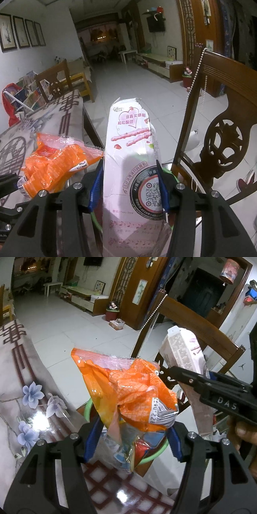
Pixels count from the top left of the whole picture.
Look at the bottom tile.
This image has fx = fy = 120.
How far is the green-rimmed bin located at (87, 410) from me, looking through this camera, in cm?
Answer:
~28 cm.
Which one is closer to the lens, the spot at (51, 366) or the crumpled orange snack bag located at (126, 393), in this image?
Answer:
The crumpled orange snack bag located at (126, 393).
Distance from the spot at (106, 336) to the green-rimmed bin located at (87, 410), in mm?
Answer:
~1672 mm.
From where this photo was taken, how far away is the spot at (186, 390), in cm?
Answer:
~15 cm.
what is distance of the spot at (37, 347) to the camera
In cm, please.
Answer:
~120 cm.
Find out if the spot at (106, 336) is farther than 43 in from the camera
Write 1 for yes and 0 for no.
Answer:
1
